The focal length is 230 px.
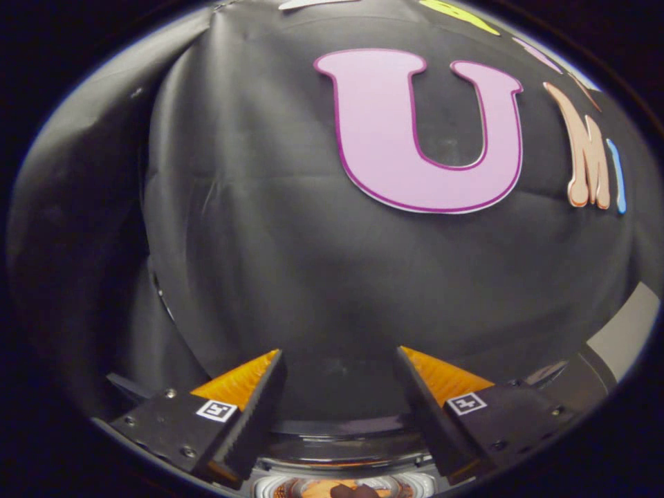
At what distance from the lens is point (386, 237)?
293 millimetres

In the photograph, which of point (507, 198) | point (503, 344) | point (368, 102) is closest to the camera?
point (368, 102)

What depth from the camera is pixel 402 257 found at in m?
0.301

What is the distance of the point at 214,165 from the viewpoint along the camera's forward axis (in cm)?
23.3

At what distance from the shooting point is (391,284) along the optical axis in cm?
31.5

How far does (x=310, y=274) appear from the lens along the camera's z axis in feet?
1.022

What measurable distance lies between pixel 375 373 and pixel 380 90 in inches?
21.06

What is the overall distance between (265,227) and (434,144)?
0.250m

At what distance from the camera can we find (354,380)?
1.223ft

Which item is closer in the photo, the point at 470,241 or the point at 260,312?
the point at 470,241

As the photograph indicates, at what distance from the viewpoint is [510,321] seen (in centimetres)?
31.7

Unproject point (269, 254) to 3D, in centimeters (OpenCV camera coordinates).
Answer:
(-8.4, 0.9, 29.6)

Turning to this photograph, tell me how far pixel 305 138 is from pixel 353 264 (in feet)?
0.661

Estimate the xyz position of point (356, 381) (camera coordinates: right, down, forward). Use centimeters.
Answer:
(4.5, 29.8, 37.3)

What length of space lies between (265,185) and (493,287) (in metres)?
0.387

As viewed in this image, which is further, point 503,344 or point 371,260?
point 503,344

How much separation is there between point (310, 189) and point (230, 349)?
0.279 meters

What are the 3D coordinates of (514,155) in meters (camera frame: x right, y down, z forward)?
(0.252, -0.155, 0.214)

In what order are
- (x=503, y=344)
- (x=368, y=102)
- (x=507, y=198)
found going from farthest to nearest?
(x=503, y=344)
(x=507, y=198)
(x=368, y=102)

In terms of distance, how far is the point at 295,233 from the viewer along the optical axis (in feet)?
0.962

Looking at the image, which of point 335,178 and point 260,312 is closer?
point 335,178

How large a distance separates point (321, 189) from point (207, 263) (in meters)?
0.176

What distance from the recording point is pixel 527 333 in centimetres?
32.2
